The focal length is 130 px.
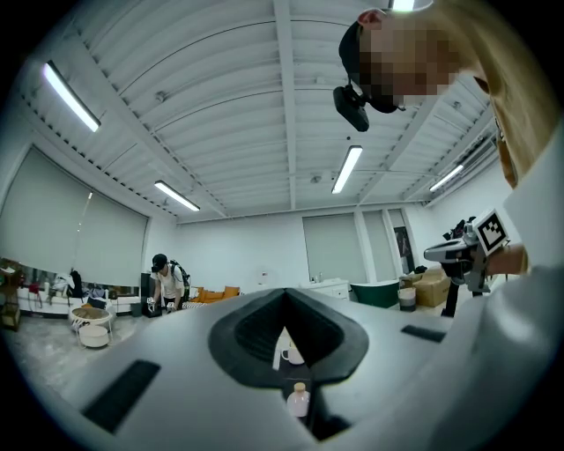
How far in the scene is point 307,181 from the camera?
8.551 feet

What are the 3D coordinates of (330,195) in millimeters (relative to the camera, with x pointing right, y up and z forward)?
(1218, 717, 3154)

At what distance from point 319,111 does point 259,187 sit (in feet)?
5.83

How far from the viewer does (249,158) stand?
1.92m

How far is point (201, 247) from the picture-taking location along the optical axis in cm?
340.2

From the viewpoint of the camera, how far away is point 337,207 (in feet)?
11.54

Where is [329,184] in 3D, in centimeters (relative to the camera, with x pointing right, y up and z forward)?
(102.9, 85.9, 274.3)

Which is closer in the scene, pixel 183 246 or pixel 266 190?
pixel 266 190

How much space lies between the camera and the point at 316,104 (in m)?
1.17

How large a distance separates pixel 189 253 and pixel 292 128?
397.5cm

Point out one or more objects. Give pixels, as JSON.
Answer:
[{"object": "white mug", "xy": [290, 356]}, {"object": "person", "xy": [162, 283]}]

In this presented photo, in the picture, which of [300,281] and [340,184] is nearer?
[340,184]

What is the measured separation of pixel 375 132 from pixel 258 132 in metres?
1.68

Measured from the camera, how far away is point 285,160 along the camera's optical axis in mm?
2034

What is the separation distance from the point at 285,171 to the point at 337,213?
201.6 centimetres

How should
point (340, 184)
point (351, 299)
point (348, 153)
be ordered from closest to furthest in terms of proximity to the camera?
1. point (348, 153)
2. point (340, 184)
3. point (351, 299)

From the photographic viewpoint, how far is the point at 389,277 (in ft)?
9.66

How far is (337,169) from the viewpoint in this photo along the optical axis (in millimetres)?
2279
